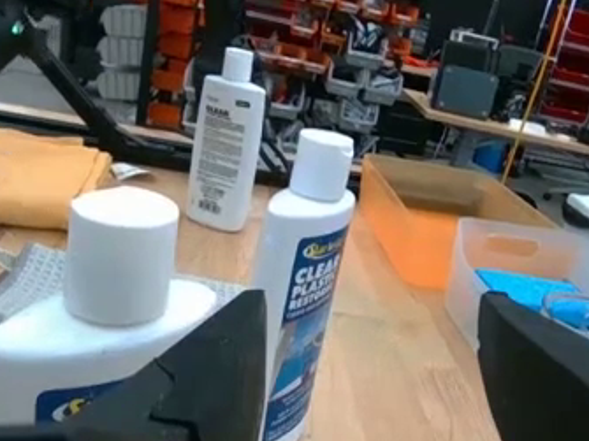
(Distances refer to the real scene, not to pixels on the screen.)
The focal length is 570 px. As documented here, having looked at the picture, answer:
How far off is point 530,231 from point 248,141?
0.283 metres

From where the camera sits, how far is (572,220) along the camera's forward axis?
210.6 centimetres

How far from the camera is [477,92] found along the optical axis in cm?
227.2

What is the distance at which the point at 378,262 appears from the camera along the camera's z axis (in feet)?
1.932

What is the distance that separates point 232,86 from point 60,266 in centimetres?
23.3

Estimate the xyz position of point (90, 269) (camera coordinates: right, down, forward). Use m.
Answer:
(-0.050, 0.012, 0.141)

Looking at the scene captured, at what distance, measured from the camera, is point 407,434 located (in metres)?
0.350

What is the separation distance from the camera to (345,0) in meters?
2.286

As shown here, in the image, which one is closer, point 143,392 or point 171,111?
point 143,392

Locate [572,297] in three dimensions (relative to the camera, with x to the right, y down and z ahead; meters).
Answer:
(0.239, 0.067, 0.476)

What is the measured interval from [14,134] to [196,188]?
22.5 cm

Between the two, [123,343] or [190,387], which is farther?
[123,343]

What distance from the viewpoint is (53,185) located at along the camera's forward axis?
1.794 feet

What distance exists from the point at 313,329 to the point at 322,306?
13mm

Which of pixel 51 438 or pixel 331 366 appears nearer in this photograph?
pixel 51 438

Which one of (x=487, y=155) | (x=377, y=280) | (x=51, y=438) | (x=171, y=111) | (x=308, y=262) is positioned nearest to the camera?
(x=51, y=438)

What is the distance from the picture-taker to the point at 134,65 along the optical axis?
9.149 feet

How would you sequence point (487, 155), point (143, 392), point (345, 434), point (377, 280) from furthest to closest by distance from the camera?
point (487, 155), point (377, 280), point (345, 434), point (143, 392)

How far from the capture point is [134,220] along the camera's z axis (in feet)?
0.461

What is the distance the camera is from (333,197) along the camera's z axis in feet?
0.862

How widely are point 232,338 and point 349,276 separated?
0.467 meters

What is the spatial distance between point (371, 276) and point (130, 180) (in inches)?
12.10

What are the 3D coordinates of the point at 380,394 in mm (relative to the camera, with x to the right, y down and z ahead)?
(59, 118, 383)
